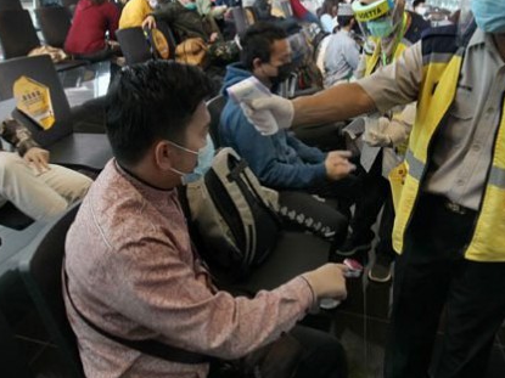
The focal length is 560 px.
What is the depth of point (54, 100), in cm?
271.0
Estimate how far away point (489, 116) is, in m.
1.34
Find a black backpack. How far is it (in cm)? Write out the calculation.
Location: (233, 215)
Edge pixels: (218, 152), (247, 275)
Size in the image = √((247 − 218)² + (275 − 152)²) = 126 px
Real size ≈ 37.0 cm
Distance from the camera = focal length × real size / size in the image = 560 × 37.0 / 126 = 164.4 cm
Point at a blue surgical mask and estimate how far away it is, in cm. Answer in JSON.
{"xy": [499, 6], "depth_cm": 126.9}
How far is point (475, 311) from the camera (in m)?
1.48
